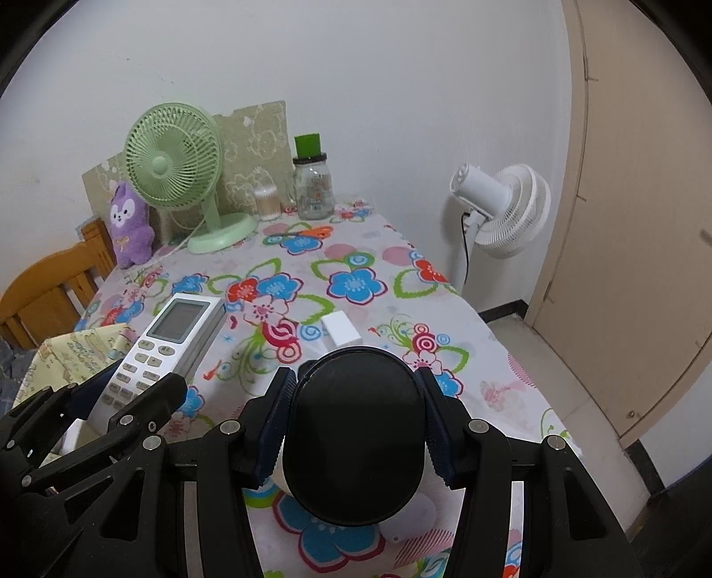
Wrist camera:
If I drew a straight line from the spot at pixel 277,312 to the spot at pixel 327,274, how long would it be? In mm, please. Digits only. 101
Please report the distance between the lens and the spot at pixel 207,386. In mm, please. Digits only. 253
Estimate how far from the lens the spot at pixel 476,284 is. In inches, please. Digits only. 42
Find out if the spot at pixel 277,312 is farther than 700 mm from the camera No.
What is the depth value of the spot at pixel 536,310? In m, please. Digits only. 1.15
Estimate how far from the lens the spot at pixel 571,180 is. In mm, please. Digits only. 745
